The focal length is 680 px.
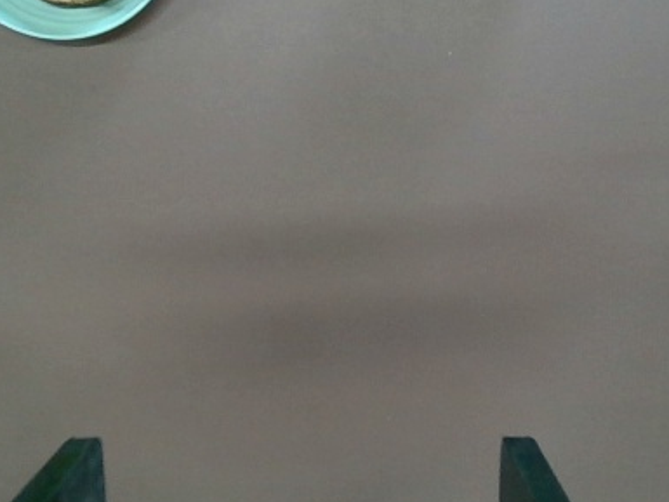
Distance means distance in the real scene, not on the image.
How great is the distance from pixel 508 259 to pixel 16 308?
1.404 feet

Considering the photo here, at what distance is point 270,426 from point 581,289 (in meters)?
0.297

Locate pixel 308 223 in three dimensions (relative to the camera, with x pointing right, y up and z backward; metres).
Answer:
(-0.022, 0.024, -0.566)

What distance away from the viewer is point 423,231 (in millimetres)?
564

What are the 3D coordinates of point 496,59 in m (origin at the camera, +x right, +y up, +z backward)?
(0.130, 0.153, -0.527)

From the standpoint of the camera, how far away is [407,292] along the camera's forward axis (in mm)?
578

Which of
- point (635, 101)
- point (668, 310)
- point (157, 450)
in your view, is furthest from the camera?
point (157, 450)

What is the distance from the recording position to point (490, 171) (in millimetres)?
549

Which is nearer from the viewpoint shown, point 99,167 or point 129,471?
point 99,167

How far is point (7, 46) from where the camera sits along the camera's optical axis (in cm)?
54.1

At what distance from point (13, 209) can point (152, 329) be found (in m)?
0.156

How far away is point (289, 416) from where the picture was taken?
2.007ft

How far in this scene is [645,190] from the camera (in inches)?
21.59

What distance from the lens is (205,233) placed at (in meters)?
0.573

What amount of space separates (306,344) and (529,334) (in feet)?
0.630

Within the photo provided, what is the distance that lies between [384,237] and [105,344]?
0.264 m

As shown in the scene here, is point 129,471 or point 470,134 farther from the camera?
point 129,471

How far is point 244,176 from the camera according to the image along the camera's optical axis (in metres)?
0.559

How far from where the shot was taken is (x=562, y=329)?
0.581 metres

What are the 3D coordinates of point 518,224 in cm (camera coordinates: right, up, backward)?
(15.4, 2.2, -56.0)

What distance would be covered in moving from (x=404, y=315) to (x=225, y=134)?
215 mm

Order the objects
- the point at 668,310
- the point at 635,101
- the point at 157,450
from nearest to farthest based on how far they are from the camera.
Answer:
1. the point at 635,101
2. the point at 668,310
3. the point at 157,450

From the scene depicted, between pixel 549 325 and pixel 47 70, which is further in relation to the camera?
pixel 549 325
